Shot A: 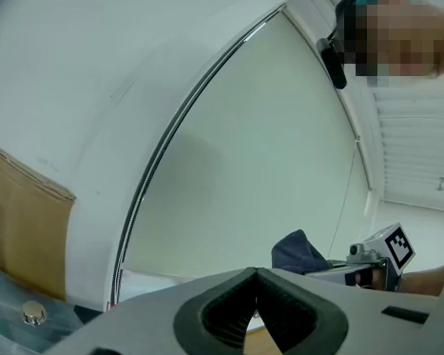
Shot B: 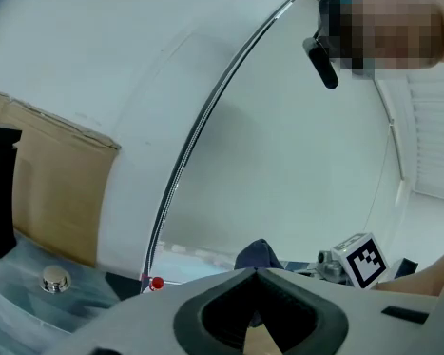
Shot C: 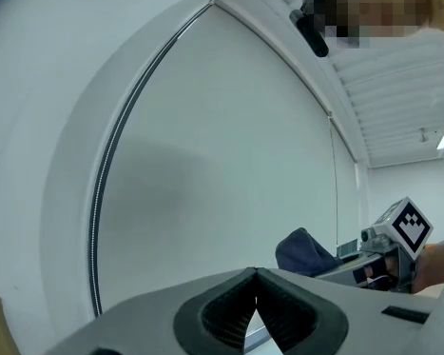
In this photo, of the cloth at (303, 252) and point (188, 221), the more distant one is point (188, 221).
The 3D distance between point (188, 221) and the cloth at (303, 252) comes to 35 centimetres.
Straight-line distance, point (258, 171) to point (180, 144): 35 centimetres.
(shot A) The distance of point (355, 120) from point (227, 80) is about 194 centimetres.
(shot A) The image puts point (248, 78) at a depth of 65 centimetres.
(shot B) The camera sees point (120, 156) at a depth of 22 centimetres.
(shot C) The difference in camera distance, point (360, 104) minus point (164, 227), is 115 centimetres.
